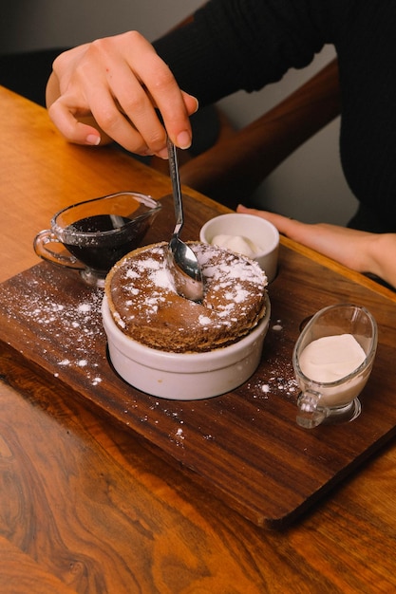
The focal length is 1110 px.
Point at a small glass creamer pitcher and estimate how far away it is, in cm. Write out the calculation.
Position in the image: (347, 379)
Endpoints: (315, 426), (350, 304)
Apparent size = √((350 - 315)² + (426 - 304)²) = 127 px
True size ≈ 7.6 cm
Depth = focal length × true size / apparent size = 1110 × 7.6 / 127 = 66.4 cm
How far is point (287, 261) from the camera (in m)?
0.817
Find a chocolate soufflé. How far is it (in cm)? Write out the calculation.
Position in the image: (179, 314)
Endpoints: (107, 299), (265, 301)
Apparent size = √((265 - 107)² + (301 - 299)²) = 158 px
True size ≈ 9.7 cm
Depth = focal length × true size / apparent size = 1110 × 9.7 / 158 = 68.1 cm
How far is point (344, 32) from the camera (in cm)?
102.9
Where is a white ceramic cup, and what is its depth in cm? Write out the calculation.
Position in the image: (250, 232)
Endpoints: (211, 218), (277, 253)
Apparent size = √((277 - 211)² + (253 - 218)²) = 75 px
True size ≈ 5.6 cm
Depth = focal length × true size / apparent size = 1110 × 5.6 / 75 = 82.9 cm
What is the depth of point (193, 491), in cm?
64.8
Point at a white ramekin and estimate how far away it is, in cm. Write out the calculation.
Position in the image: (183, 365)
Endpoints: (111, 361), (257, 365)
Apparent size = √((257 - 111)² + (365 - 361)²) = 146 px
True size ≈ 8.9 cm
Depth = focal length × true size / apparent size = 1110 × 8.9 / 146 = 67.7 cm
